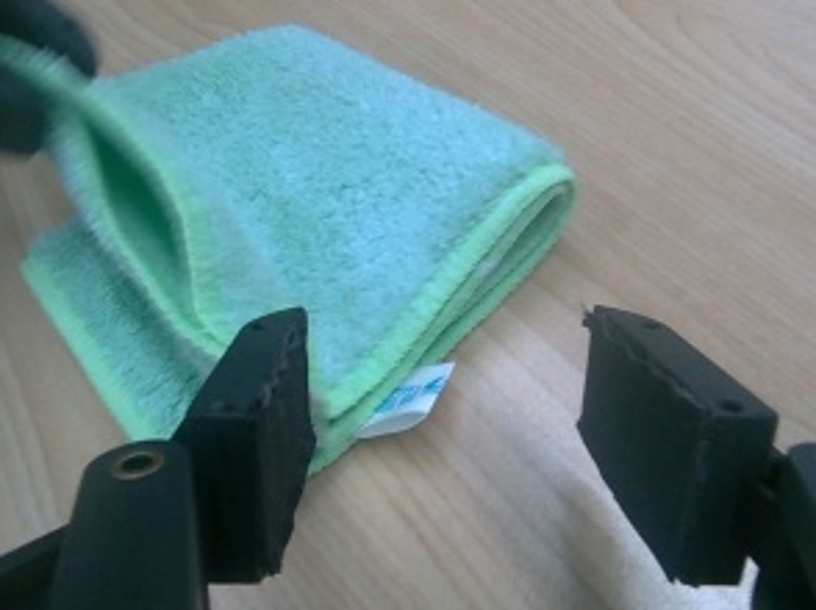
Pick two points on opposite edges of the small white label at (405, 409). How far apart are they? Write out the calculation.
True size: about 2.4 cm
Edges: (378, 436), (451, 364)
Size in pixels = sqrt((451 - 378)^2 + (436 - 364)^2) = 103 px
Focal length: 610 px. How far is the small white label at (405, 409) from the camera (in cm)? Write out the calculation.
Depth = focal length * true size / size in pixels = 610 * 2.4 / 103 = 14.2 cm
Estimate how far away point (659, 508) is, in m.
0.08
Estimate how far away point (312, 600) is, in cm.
13.0
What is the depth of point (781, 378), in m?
0.13
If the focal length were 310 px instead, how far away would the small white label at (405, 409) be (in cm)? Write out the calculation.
Depth = focal length * true size / size in pixels = 310 * 2.4 / 103 = 7.2 cm
